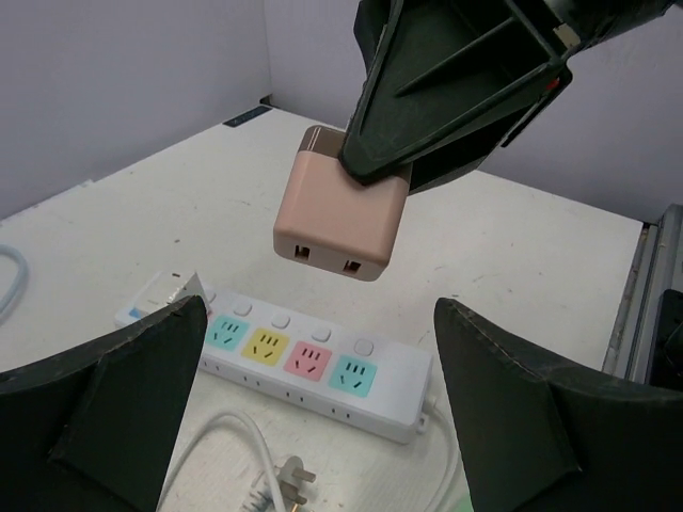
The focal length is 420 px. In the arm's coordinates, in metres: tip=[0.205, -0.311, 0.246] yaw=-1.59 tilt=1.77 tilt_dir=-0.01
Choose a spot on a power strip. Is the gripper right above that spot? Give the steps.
Power strip: pixel (361, 379)
Going straight down, the gripper lands at: (318, 307)
Gap right in the image ≈ 0.029 m
Gap up in the image ≈ 0.106 m, ignoring height (the point only appears below the landing spot because of the viewpoint)
Image right, in the arm's axes = (cos(yaw), sin(yaw)) = (cos(-1.59), sin(-1.59)) = (-0.019, -1.000)
Image up, in the arm's axes = (-sin(yaw), cos(yaw)) = (1.000, -0.019)
Move = gap right * image right + gap up * image up = 0.029 * (-0.019, -1.000) + 0.106 * (1.000, -0.019) = (0.105, -0.031) m
Goal = tip + move = (0.205, -0.311) + (0.105, -0.031) = (0.310, -0.342) m
Length of the move = sqrt(0.105^2 + (-0.031)^2) = 0.109 m
Lined up (within 0.02 m)? 0.109 >= 0.02, so no
